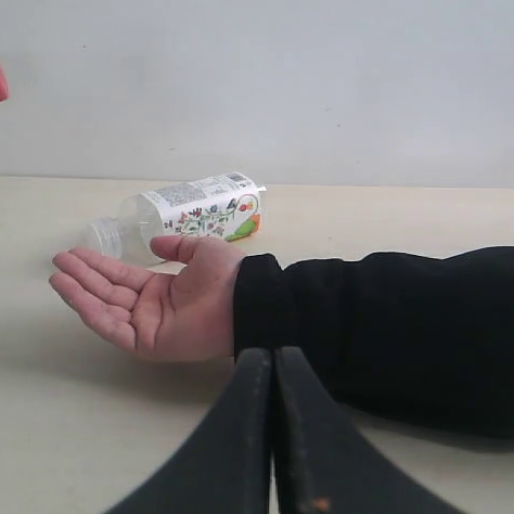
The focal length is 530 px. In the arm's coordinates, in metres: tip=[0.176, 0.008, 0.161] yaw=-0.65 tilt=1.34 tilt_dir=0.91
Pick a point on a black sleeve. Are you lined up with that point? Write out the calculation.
Black sleeve: at (420, 325)
Where the gripper would land if it went straight down: below the picture
Offset right in the picture ≈ 0.089 m
Offset up in the picture ≈ 0.136 m
Picture right, in the arm's axes = (cos(yaw), sin(yaw)) = (cos(-0.65), sin(-0.65)) = (0.796, -0.605)
Picture up, in the arm's axes = (-sin(yaw), cos(yaw)) = (0.605, 0.796)
Move = offset right × picture right + offset up × picture up = 0.089 × (0.796, -0.605) + 0.136 × (0.605, 0.796) = (0.153, 0.054) m
Goal = tip + move = (0.176, 0.008) + (0.153, 0.054) = (0.329, 0.062) m
Length of the move = √(0.153² + 0.054²) = 0.162 m
Lined up (within 0.02 m)? 0.162 ≥ 0.02, so no
